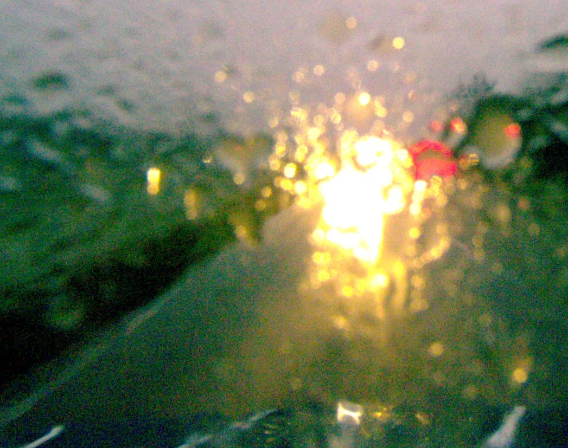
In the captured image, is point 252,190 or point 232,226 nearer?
point 232,226

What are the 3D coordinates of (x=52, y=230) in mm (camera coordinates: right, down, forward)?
(-16391, 183, 39363)

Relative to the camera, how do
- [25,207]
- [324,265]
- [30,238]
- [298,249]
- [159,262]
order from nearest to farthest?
[324,265] < [159,262] < [298,249] < [30,238] < [25,207]

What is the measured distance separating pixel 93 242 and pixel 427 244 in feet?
90.8

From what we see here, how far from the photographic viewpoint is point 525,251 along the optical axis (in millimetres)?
7951

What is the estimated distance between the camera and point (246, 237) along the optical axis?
430 inches

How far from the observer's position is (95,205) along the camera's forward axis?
58.4m

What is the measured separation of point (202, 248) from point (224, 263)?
138 centimetres

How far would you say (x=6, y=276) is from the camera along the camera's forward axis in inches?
965

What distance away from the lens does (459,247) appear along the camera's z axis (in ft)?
28.0

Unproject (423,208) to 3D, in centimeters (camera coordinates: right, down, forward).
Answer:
(438, -47, 1465)

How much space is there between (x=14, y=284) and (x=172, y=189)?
57189 mm

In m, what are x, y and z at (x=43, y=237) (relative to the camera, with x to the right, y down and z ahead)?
(-15.58, 0.59, 36.14)

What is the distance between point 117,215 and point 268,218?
119 feet

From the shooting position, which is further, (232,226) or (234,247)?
(232,226)

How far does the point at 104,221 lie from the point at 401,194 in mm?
30118

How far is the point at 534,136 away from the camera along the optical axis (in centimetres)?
2738

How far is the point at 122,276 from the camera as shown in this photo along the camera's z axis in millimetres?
7738

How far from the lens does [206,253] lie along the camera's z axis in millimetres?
9252

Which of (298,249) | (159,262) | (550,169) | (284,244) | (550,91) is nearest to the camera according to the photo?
(159,262)

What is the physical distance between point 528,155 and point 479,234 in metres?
22.8

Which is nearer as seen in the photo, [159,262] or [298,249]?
[159,262]

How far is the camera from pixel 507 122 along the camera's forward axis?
31240mm
